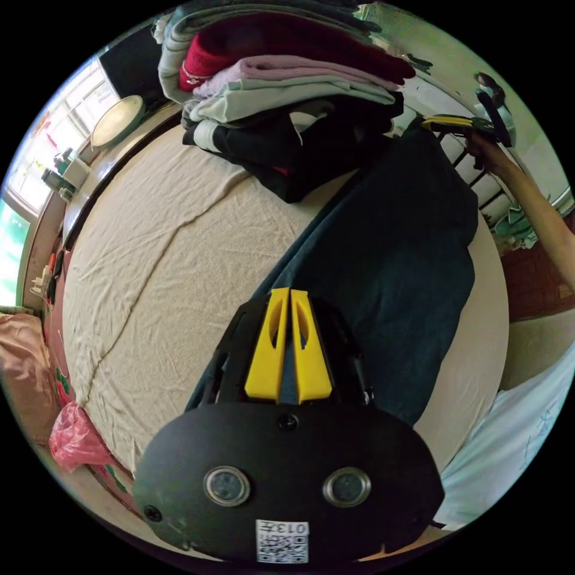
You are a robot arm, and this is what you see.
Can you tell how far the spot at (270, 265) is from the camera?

211 mm

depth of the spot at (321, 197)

220 mm

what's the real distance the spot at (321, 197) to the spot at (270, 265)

124 mm

